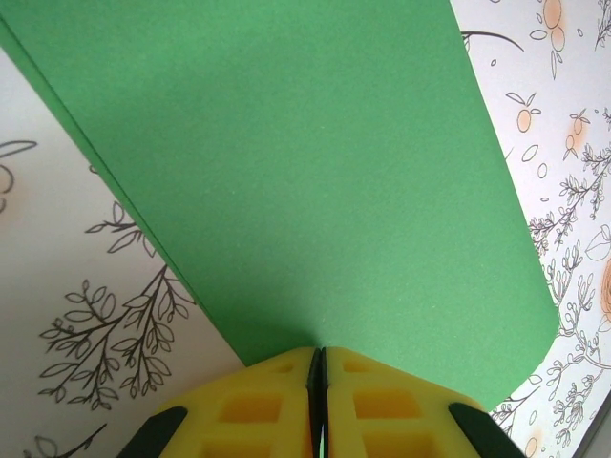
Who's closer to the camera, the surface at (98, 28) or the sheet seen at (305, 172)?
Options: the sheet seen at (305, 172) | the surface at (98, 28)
the surface at (98, 28)
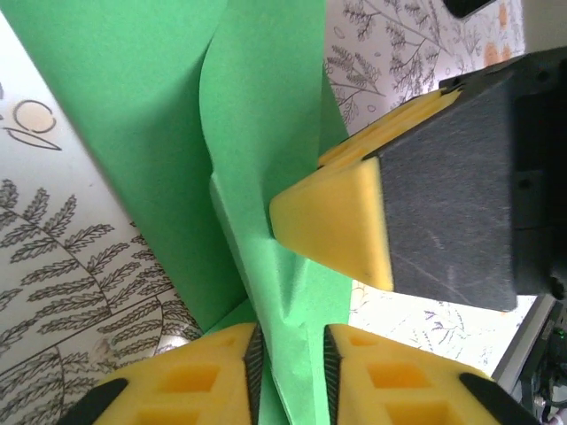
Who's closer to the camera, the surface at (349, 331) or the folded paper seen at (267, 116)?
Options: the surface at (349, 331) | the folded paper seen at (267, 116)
the surface at (349, 331)
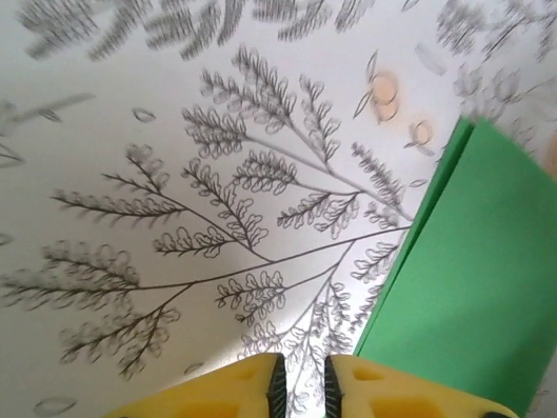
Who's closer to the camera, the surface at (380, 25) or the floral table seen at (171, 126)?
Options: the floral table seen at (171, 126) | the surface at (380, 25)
the floral table seen at (171, 126)
